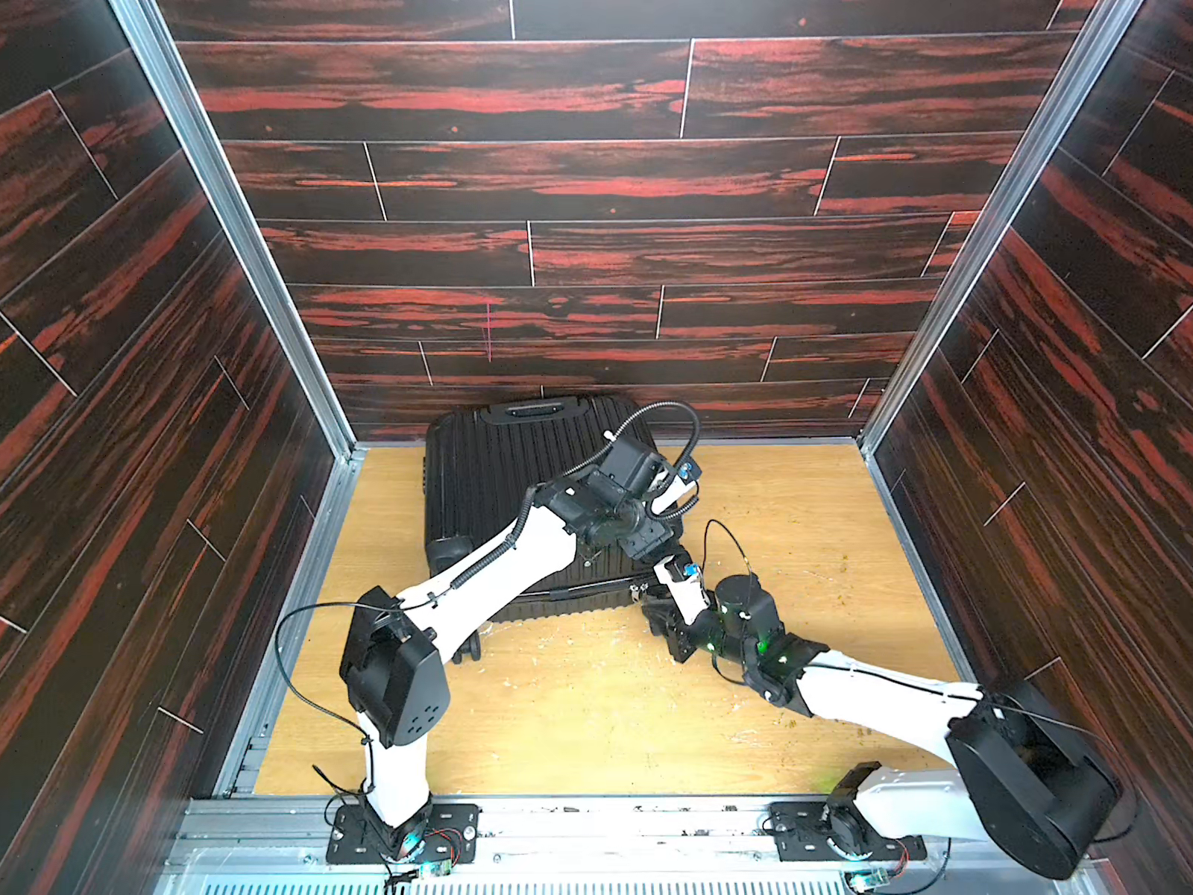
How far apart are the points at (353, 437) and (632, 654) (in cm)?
80.4
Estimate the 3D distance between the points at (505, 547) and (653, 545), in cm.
28.3
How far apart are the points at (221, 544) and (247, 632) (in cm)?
17.5
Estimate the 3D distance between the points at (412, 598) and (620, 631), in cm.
52.2
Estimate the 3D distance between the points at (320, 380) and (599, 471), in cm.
75.6
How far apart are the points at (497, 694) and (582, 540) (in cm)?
43.8
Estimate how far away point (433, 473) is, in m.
0.895
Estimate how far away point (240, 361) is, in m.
0.890
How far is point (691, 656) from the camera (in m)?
0.777
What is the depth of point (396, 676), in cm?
46.0
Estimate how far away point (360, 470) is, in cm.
120.3
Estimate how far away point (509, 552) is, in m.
0.528
